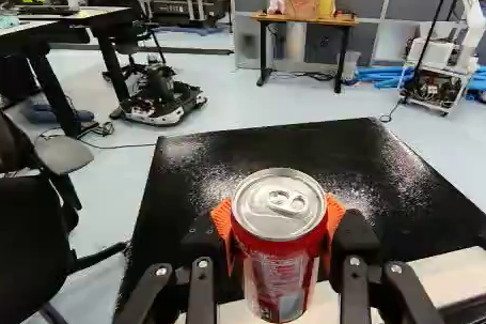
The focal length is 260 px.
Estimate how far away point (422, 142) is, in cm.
208.1
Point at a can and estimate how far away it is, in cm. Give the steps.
Location: (280, 212)
Edge pixels: (238, 245), (320, 245)
Apparent size = 320 − 238 = 82 px
Actual size ≈ 4.6 cm
Distance = focal length × actual size ÷ apparent size = 260 × 4.6 ÷ 82 = 14.6 cm
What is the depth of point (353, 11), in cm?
279.7
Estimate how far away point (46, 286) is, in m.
0.58
